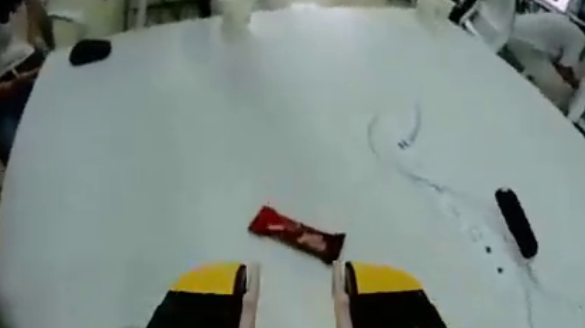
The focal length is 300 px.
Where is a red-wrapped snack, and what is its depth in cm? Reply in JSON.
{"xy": [322, 244], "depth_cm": 28.7}
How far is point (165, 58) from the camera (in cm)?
52.2
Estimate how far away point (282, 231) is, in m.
0.294
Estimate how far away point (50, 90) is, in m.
0.419
